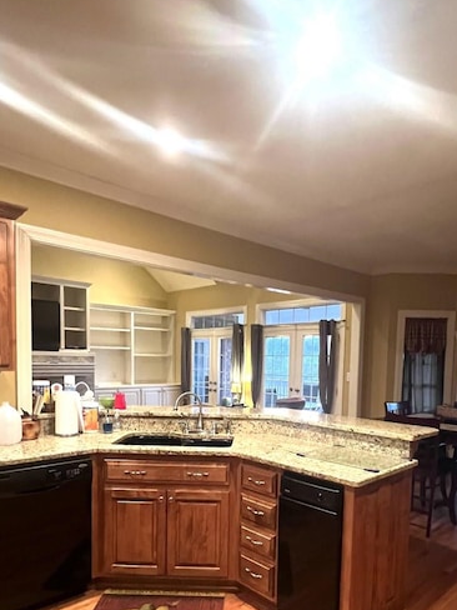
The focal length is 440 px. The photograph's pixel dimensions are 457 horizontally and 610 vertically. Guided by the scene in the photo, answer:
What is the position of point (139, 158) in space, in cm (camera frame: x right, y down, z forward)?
(-57, -91, 317)

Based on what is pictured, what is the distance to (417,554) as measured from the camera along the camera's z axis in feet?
9.94

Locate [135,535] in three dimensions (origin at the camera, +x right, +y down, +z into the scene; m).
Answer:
(-0.58, 1.43, 2.54)

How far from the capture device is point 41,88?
244 centimetres

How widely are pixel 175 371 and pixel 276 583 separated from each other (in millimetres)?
6504

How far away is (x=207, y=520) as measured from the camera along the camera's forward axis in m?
2.54

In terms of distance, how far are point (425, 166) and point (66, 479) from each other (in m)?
3.01

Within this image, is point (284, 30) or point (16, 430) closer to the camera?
point (284, 30)

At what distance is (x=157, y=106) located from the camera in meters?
2.55

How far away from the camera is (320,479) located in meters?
2.09

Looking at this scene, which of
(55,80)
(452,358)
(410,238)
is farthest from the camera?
(452,358)

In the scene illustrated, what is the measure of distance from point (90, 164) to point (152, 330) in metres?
5.50

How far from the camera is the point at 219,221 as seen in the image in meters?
4.32

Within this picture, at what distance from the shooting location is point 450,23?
188 centimetres

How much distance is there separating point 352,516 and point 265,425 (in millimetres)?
1279

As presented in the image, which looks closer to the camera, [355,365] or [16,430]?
[16,430]

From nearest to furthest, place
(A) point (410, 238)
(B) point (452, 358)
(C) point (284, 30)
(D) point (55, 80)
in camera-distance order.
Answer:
(C) point (284, 30) < (D) point (55, 80) < (A) point (410, 238) < (B) point (452, 358)

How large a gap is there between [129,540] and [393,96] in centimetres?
284

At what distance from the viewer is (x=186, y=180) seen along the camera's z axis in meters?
3.51

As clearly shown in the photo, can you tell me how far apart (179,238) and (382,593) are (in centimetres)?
311

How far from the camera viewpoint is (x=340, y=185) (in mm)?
3482

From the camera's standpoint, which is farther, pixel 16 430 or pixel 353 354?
pixel 353 354

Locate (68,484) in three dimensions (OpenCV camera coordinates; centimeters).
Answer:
(-93, 105, 246)
